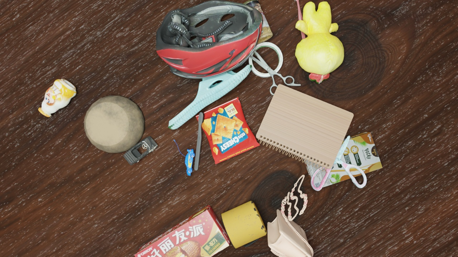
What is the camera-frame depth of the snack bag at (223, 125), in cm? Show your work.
Edge pixels: (216, 106), (238, 154)
Actual size across the line of sight ≈ 14.5 cm
Apparent size = √((238 - 216)² + (154 - 106)²) = 53 px
Focal length ≈ 330 px
Distance = focal length × actual size / apparent size = 330 × 14.5 / 53 = 90.3 cm
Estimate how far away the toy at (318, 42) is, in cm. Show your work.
Edge pixels: (320, 2), (320, 83)
Actual size across the line of sight ≈ 21.2 cm
Apparent size = 83 - 2 = 81 px
Distance = focal length × actual size / apparent size = 330 × 21.2 / 81 = 86.4 cm
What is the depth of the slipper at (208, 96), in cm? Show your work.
Edge pixels: (168, 124), (250, 66)
Actual size across the line of sight ≈ 26.6 cm
Apparent size = √((250 - 168)² + (124 - 66)²) = 100 px
Distance = focal length × actual size / apparent size = 330 × 26.6 / 100 = 87.8 cm
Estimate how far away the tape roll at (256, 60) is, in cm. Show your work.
Edge pixels: (265, 41), (265, 77)
Actual size across the line of sight ≈ 9.9 cm
Apparent size = 77 - 41 = 36 px
Distance = focal length × actual size / apparent size = 330 × 9.9 / 36 = 90.8 cm
